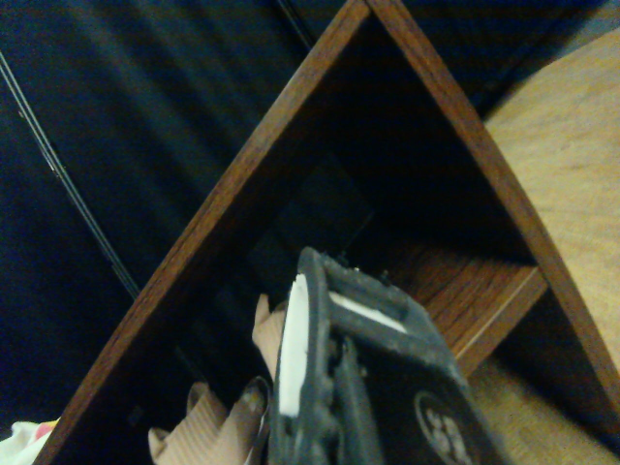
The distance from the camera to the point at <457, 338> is 15.6 cm.
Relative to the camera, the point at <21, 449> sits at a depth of 28.4 cm.
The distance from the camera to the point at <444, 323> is 17.3 cm.
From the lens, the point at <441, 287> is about 19.8 cm away.
